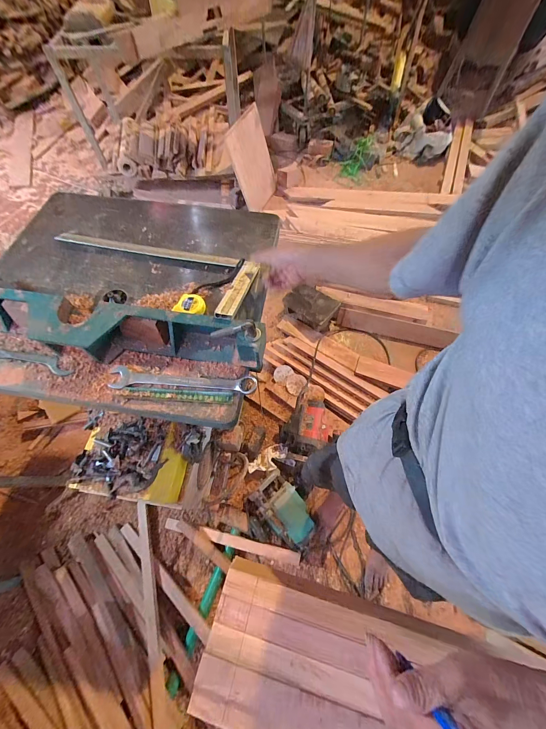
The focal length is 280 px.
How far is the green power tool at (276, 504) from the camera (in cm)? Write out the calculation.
Edges: (258, 487), (311, 536)
True span across the line of sight ≈ 28.7 cm
Apparent span = sqrt((311 - 258)^2 + (536 - 487)^2) = 72 px
Depth = focal length * true span / apparent span = 280 * 28.7 / 72 = 111.6 cm
